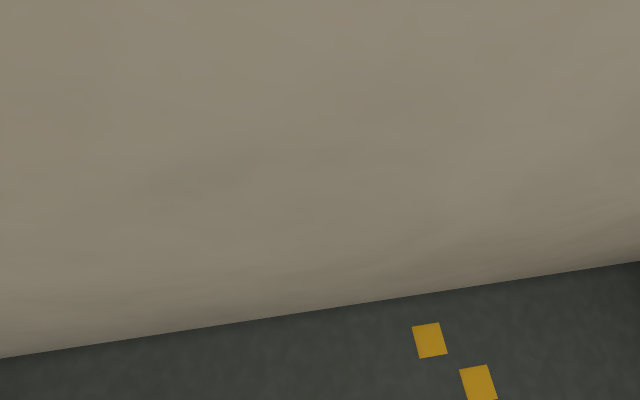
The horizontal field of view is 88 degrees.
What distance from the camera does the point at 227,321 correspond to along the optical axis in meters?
1.044

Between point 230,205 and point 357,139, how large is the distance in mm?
141

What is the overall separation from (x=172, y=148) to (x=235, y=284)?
0.433 m

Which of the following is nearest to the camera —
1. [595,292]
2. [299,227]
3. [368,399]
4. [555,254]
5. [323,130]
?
[323,130]

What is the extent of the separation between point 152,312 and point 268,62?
724mm

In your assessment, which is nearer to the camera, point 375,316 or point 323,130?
point 323,130

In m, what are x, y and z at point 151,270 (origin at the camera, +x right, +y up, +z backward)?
(-0.233, -0.097, -0.458)

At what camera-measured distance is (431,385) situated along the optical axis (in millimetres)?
1059

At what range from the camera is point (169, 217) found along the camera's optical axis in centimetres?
31.9

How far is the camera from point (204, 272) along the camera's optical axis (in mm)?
507

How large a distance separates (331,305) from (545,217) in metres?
0.717

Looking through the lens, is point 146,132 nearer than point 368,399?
Yes

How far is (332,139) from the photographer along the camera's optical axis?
24.4cm

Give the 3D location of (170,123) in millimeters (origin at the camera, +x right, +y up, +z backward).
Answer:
(-91, 47, -203)

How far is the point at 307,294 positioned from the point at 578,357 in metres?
1.005

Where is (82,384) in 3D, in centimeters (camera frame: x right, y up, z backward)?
(-71.2, -55.3, -99.4)

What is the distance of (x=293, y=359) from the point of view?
1.063m

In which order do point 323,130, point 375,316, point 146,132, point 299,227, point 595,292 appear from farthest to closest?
point 595,292, point 375,316, point 299,227, point 323,130, point 146,132

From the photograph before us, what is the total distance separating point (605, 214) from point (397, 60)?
594mm

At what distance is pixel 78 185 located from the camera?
0.247 meters

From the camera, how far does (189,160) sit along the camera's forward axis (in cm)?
24.0

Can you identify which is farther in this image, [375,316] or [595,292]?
[595,292]

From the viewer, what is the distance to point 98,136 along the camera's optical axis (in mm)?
203
